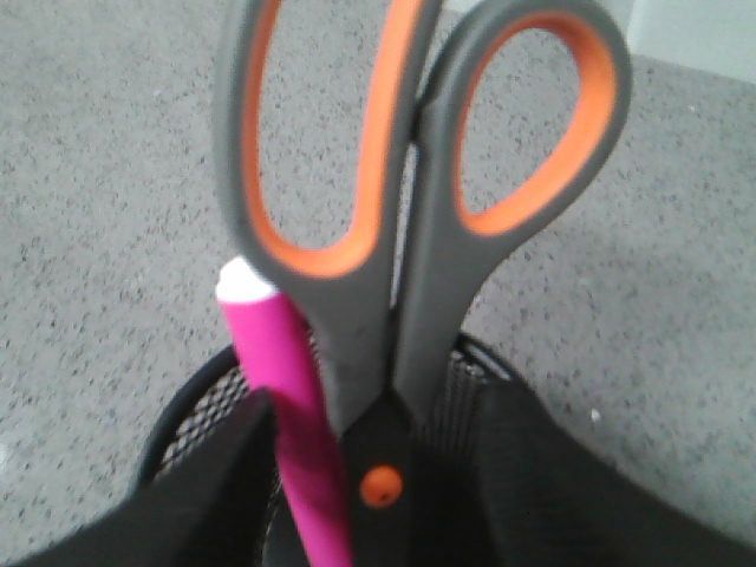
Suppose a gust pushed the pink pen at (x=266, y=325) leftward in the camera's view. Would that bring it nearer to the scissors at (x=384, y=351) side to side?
no
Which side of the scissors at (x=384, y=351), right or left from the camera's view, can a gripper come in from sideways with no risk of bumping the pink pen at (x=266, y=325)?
right
